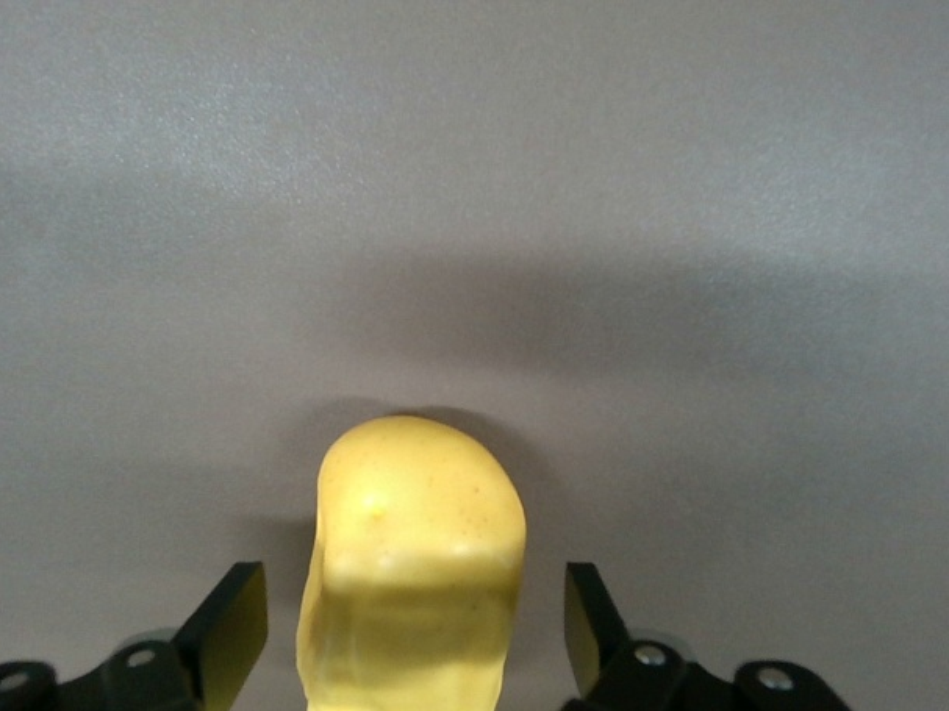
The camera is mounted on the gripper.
Please say distance from gripper finger tip until the potato near (413, 580). [centimeters] Number only.
Answer: 4.0
